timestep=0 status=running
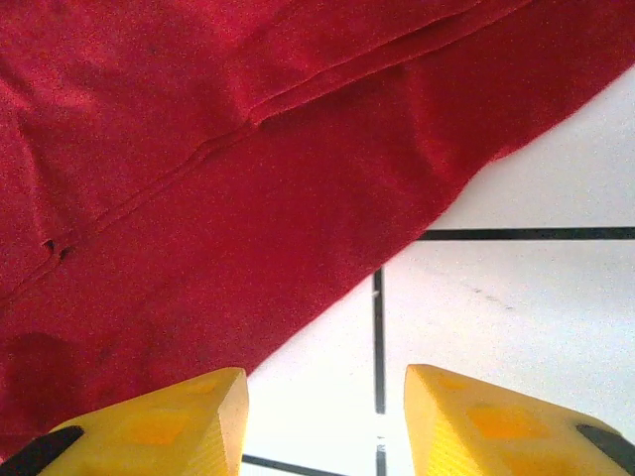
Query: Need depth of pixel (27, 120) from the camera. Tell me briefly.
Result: Approximately 203 millimetres.
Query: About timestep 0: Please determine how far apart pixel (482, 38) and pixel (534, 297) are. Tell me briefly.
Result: Around 88 millimetres.
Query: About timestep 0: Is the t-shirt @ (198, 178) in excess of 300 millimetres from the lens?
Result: Nope.
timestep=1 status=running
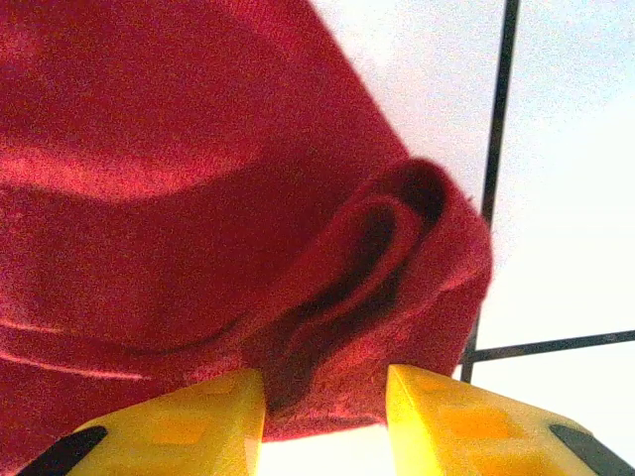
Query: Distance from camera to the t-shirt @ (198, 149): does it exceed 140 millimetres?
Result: Nope.
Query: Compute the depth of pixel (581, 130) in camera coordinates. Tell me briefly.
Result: About 104 millimetres.
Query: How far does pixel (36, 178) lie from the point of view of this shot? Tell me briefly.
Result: About 74 millimetres from the camera.
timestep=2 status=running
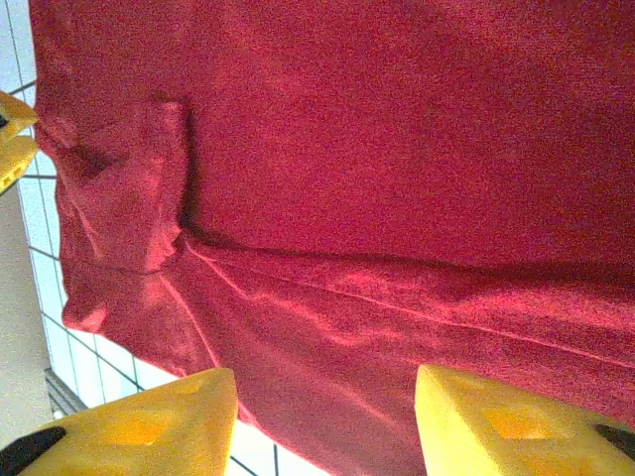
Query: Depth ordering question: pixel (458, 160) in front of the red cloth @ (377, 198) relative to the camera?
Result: Yep.
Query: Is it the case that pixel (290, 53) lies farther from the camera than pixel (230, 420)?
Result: Yep.
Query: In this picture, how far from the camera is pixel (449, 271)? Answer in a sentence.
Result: It's about 144 millimetres away.
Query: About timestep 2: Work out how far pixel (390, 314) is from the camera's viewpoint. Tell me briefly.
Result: 167 millimetres or so.
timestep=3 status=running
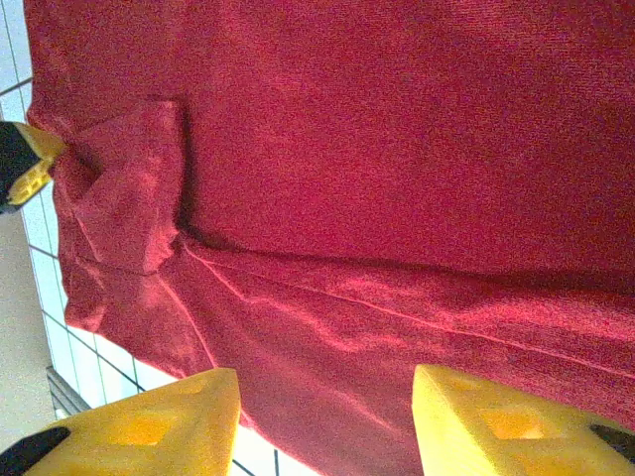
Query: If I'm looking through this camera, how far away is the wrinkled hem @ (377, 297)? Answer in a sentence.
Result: I'd say 163 millimetres.
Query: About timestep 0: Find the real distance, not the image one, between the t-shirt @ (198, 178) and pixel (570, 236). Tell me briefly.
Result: Close to 142 millimetres.
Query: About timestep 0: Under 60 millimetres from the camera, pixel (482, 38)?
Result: Nope.
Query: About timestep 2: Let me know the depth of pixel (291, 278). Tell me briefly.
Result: Maybe 201 millimetres.
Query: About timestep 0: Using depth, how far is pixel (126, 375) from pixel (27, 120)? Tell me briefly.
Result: Approximately 142 millimetres.
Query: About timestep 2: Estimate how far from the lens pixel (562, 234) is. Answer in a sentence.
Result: It's roughly 120 millimetres from the lens.
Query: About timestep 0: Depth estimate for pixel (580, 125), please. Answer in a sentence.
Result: It's about 122 millimetres away.
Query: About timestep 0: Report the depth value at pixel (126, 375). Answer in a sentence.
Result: It's roughly 191 millimetres from the lens.
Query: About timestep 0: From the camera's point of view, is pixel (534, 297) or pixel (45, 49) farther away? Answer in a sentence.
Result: Pixel (45, 49) is more distant.
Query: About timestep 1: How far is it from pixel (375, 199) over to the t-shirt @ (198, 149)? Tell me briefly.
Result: approx 38 millimetres
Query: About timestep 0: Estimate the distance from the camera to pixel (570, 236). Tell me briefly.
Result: 125 millimetres from the camera.
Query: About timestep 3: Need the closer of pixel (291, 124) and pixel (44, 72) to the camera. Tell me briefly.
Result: Pixel (291, 124), I think.
